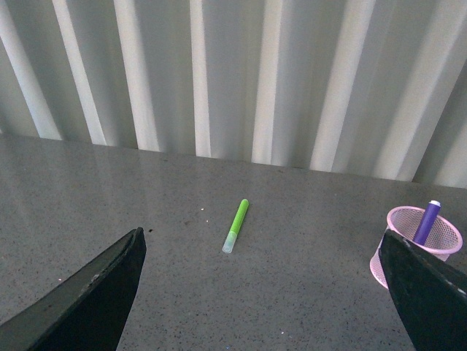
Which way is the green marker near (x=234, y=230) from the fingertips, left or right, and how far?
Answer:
0.007 m to the left
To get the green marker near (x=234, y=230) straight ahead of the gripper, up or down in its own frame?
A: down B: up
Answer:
A
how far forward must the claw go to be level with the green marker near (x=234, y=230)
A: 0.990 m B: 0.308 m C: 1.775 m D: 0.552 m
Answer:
B
